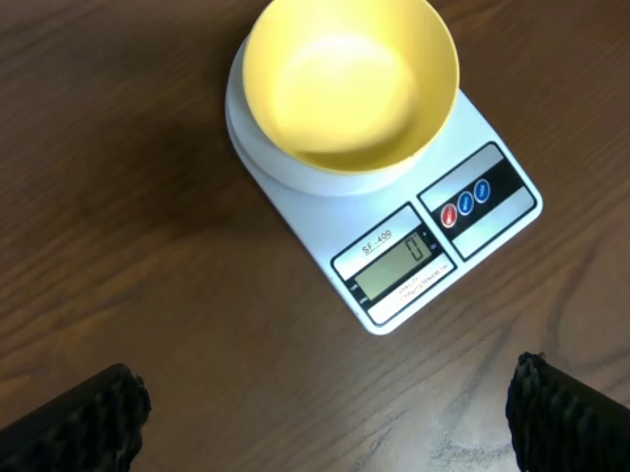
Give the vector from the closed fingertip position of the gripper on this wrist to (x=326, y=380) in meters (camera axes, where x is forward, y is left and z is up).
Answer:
(0.193, -0.006, -0.064)

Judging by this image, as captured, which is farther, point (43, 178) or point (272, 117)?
point (43, 178)

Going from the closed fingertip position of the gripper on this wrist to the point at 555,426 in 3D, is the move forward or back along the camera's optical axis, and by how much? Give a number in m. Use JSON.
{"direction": "back", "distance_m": 0.017}

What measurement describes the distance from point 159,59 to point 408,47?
0.188 metres

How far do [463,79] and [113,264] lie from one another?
29.0 cm

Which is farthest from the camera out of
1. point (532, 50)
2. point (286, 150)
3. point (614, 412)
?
point (532, 50)

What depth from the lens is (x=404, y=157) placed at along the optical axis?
228mm

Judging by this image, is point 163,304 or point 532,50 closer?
point 163,304

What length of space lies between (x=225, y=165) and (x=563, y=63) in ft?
0.885

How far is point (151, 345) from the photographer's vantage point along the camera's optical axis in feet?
0.964

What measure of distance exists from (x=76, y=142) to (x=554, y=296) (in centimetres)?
36.3

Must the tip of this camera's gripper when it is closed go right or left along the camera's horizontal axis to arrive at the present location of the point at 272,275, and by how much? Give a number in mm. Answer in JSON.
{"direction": "left", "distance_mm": 31}

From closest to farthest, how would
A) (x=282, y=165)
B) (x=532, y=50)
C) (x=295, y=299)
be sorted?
(x=282, y=165) < (x=295, y=299) < (x=532, y=50)

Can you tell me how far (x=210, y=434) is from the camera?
0.284 meters

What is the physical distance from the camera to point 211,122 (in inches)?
12.51

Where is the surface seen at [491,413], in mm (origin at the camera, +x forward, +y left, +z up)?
(283, -120, -120)

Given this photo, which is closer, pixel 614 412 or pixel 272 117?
pixel 614 412

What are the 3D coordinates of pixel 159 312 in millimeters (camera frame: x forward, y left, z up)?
(297, 107, -53)

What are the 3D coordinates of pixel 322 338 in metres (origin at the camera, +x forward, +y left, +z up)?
(0.293, -0.005, -0.071)

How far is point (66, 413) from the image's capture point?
0.071 meters

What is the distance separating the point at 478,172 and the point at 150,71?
9.94 inches

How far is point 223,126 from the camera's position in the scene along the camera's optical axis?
317 mm

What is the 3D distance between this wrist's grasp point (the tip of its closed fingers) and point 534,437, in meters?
0.045

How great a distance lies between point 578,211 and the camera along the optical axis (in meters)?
0.303

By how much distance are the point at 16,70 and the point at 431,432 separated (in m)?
0.401

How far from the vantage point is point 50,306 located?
0.299 metres

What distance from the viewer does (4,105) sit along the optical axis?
32.3 cm
